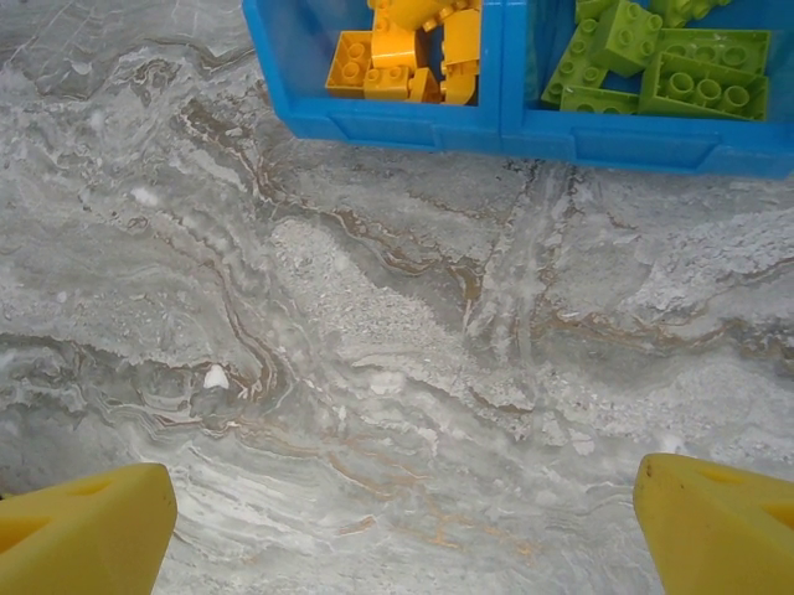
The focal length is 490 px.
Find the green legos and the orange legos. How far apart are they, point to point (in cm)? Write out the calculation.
Green legos: pixel (645, 62), depth ≈ 29.7 cm
Orange legos: pixel (410, 48), depth ≈ 32.6 cm
Difference in the image plane ≈ 14.7 cm
Depth difference = 32.6 − 29.7 = 2.9 cm
Distance = √(difference in the image plane² + depth difference²) = √(14.7² + 2.9²) = 15.0 cm
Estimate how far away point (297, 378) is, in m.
0.341
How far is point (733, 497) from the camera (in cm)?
7.1
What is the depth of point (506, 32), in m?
0.239
